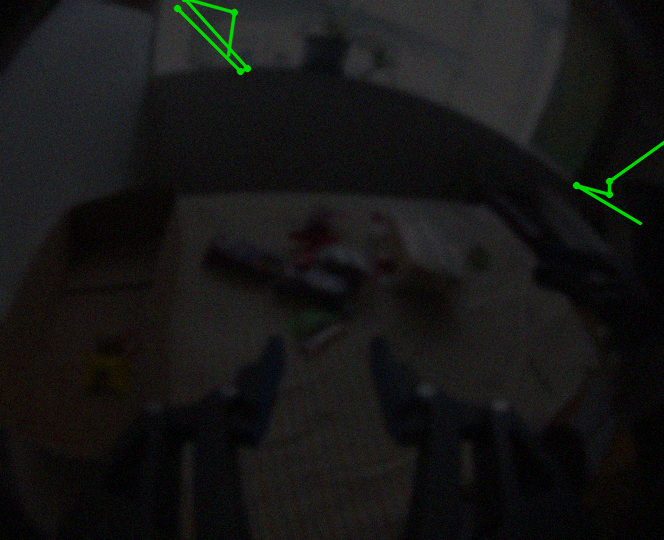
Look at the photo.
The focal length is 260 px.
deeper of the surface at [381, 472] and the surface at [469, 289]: the surface at [469, 289]
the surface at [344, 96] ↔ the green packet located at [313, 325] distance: 704 millimetres
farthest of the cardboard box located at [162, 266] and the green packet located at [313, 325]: the green packet
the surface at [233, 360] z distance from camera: 182 millimetres
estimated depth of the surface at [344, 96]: 622 millimetres
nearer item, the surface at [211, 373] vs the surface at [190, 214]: the surface at [211, 373]
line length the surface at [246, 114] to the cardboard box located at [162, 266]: 635 millimetres
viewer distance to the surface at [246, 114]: 595 millimetres
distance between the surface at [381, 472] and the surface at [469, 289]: 249 millimetres
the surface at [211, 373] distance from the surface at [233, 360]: 21 millimetres
